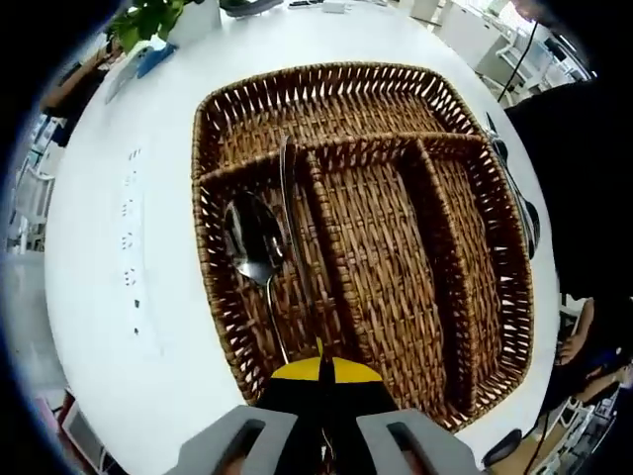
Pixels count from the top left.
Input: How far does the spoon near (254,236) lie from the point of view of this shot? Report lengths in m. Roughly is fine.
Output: 0.14 m
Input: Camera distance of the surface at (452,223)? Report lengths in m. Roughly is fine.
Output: 0.13 m
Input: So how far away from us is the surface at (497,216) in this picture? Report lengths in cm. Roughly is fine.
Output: 15 cm
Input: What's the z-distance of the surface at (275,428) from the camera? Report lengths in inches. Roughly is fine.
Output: 2 in
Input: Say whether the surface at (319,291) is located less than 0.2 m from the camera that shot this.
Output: yep
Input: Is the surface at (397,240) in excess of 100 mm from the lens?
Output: yep
